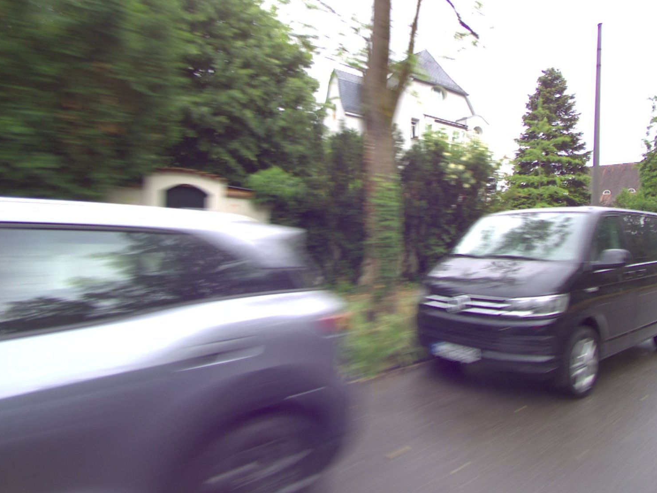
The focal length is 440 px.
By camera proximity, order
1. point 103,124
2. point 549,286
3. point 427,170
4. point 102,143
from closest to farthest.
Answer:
1. point 549,286
2. point 102,143
3. point 103,124
4. point 427,170

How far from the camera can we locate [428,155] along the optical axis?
1173 cm

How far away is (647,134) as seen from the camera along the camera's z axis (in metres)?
18.6

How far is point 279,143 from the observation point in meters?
15.2

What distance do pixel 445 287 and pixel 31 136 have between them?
5740mm

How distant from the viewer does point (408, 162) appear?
35.4ft

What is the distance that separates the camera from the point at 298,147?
1505 cm

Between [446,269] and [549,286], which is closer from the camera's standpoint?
[549,286]

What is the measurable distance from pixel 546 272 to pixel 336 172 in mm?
6414

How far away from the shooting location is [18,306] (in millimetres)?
2736

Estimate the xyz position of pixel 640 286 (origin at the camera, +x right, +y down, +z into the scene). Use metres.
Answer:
(3.64, 0.45, 4.87)

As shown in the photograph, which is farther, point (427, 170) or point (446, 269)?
point (427, 170)

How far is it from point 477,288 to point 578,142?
41626 millimetres

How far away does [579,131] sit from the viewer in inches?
1482

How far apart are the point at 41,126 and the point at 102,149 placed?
0.85 metres

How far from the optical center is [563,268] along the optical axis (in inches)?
163

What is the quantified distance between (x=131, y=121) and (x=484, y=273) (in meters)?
5.85

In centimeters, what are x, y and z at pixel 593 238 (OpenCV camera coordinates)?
(280, -8, 443)

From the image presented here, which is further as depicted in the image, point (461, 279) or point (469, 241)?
point (469, 241)

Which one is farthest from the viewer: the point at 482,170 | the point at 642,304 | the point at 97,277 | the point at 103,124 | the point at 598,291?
the point at 482,170

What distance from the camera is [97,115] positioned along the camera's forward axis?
6.58 metres

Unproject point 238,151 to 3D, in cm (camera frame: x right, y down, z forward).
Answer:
(-292, -300, 1457)

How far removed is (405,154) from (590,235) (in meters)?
6.90
